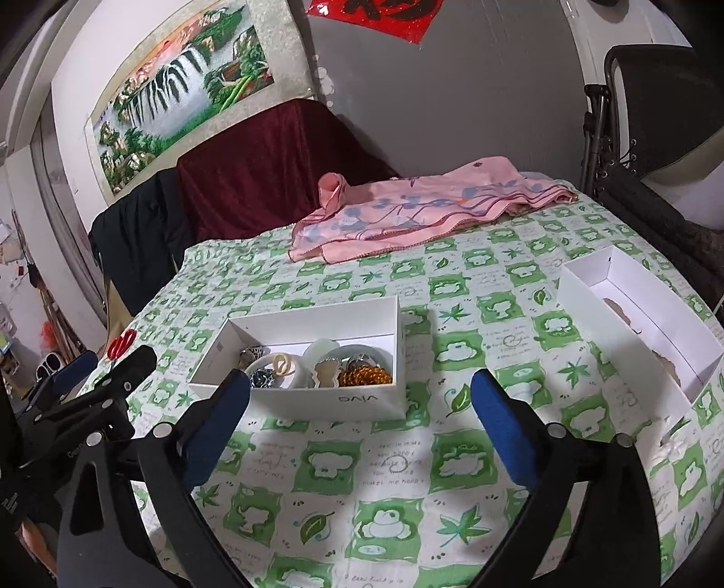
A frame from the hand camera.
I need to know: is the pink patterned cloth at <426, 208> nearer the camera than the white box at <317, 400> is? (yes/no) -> no
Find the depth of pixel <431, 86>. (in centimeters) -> 55.6cm
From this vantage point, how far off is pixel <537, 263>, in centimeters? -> 28.4cm
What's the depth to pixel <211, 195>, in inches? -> 24.4in
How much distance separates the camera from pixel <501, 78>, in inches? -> 19.3in
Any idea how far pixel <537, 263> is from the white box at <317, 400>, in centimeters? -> 28.5cm
